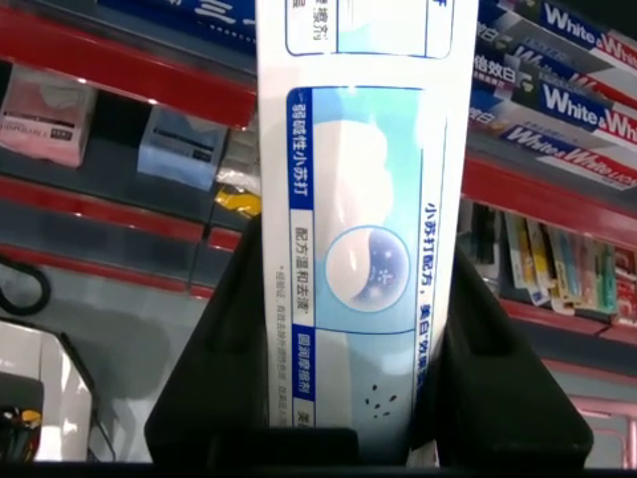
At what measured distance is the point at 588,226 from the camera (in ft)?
1.422

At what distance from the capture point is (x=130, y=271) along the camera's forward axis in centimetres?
100.4

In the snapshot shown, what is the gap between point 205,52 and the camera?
12.30 inches

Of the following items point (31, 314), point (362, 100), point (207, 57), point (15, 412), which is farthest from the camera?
point (31, 314)

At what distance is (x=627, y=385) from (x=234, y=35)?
1.672 metres

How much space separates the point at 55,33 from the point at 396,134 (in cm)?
31.3

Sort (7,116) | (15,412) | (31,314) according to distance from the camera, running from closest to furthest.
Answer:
(7,116) < (15,412) < (31,314)

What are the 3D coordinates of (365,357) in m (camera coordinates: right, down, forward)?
(0.008, 0.022, 0.080)

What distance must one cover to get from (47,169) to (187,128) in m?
0.216

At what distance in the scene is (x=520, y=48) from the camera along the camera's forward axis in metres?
0.379

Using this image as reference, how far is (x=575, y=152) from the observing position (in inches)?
14.82

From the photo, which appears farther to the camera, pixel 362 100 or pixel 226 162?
pixel 226 162

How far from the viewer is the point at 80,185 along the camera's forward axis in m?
0.649

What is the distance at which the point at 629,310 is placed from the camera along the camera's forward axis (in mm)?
934

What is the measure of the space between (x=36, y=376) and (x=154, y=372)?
0.305m

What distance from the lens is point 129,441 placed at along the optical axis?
104.8 centimetres

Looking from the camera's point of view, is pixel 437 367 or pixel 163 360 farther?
pixel 163 360

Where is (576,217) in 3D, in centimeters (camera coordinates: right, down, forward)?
(24.4, -2.1, 42.3)

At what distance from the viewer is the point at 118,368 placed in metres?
1.057

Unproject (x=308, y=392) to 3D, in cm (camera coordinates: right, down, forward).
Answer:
(-0.2, 3.0, 8.4)

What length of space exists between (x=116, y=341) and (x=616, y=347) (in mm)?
1463

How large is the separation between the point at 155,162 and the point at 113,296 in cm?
55.2

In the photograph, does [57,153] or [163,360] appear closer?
[57,153]
